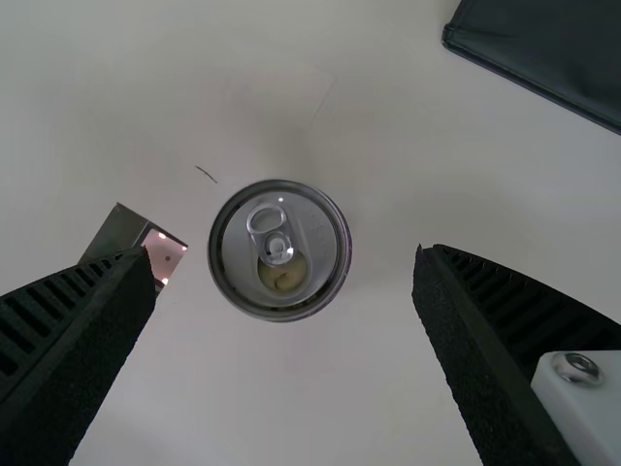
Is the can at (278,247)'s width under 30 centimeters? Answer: yes
